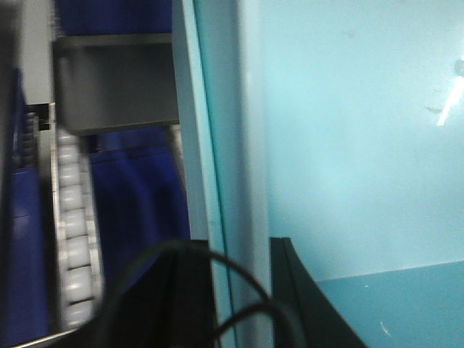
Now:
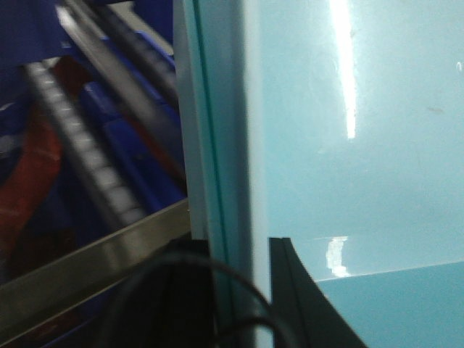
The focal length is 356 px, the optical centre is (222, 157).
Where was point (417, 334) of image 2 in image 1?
[412, 329]
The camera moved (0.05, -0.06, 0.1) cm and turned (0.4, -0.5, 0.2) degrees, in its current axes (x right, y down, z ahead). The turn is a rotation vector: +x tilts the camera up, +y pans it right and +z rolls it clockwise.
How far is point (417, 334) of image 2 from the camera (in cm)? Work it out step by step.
Same point in image 1: (412, 329)
Lens distortion: small
With the camera's turn undone = (412, 329) rotated by (-0.4, 0.5, -0.2) degrees = (417, 332)
Shift in y = 332 - 334 = -2 px, too small to triangulate
Estimated depth ~ 17.4 cm
